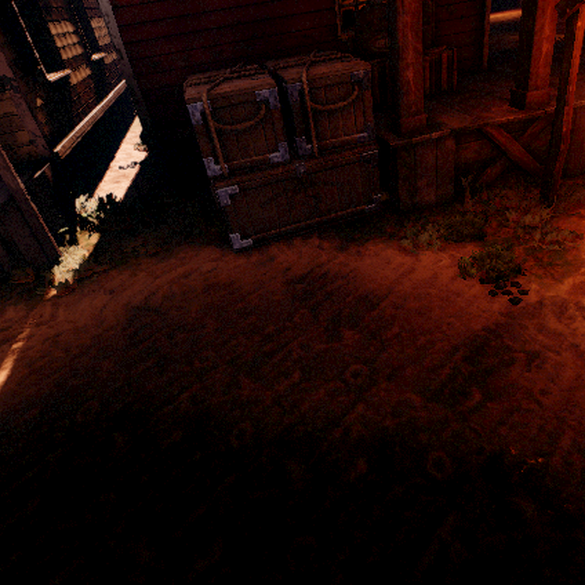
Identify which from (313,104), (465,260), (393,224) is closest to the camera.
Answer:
(465,260)

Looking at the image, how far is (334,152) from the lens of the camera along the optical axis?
5.38 m

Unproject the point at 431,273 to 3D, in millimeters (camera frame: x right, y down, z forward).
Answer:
(1452, -187, 4470)

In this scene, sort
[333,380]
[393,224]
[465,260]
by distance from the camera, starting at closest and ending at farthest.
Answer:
1. [333,380]
2. [465,260]
3. [393,224]

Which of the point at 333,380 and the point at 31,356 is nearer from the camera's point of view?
the point at 333,380

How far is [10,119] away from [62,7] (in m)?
4.73

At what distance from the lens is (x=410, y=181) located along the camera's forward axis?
5.47 metres

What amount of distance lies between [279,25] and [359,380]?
19.4 feet

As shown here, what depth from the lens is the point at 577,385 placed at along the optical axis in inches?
117

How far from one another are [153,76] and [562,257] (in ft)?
20.5

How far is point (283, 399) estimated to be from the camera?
135 inches

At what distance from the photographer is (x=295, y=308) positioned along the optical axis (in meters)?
4.43

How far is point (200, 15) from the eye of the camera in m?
6.68

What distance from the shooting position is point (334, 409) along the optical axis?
10.7 ft

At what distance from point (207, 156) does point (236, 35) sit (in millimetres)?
2909

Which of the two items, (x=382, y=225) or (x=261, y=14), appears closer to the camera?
(x=382, y=225)

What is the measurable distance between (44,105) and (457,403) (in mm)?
7781

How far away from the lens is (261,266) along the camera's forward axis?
17.1 feet

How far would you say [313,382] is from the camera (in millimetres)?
3525

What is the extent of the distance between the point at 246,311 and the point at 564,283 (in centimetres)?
308

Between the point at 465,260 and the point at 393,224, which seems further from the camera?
the point at 393,224

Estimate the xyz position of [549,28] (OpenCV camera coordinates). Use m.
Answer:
(2.95, -3.01, 4.85)

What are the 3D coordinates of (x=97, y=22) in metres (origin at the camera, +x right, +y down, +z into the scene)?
(-5.32, -7.44, 12.94)
